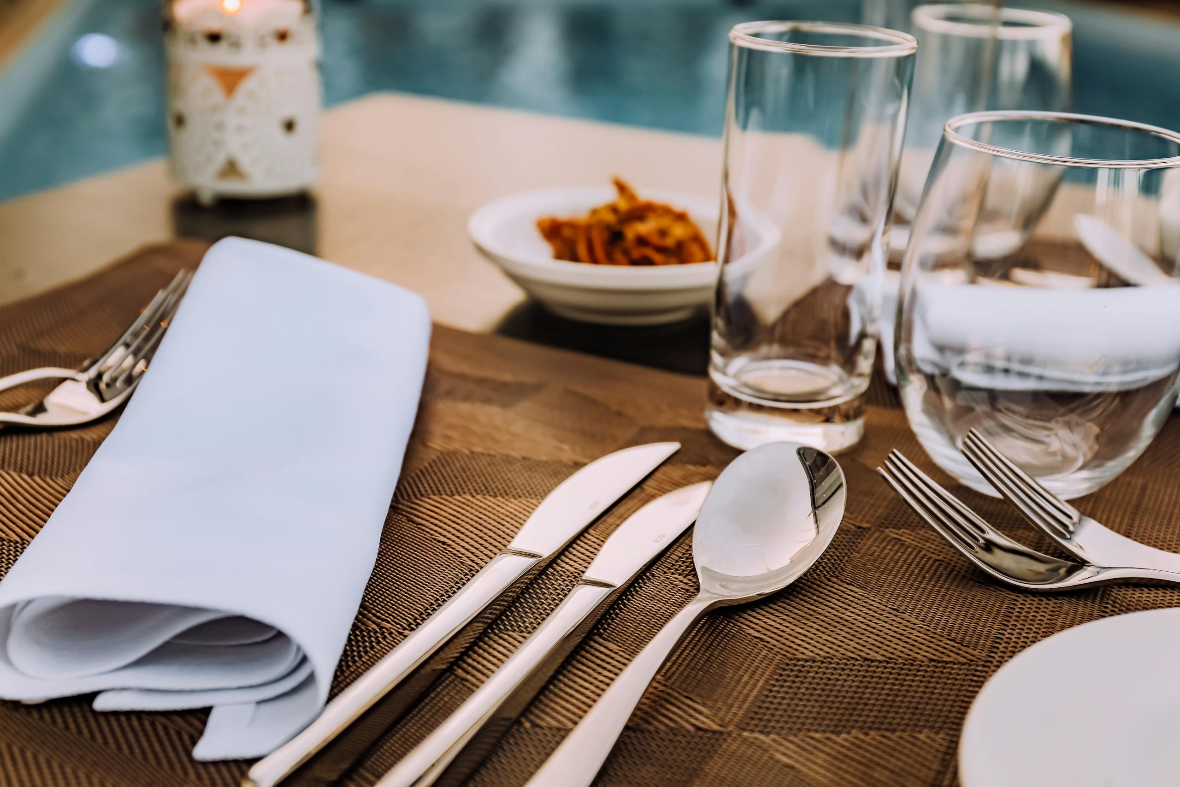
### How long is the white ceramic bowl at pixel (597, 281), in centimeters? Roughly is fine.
That's around 12 cm.

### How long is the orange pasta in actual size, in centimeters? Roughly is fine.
close to 7 cm

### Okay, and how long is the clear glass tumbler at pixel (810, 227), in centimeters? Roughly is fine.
Maybe 14 cm.

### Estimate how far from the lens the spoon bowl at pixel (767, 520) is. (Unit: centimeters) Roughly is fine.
It's about 45 cm away.

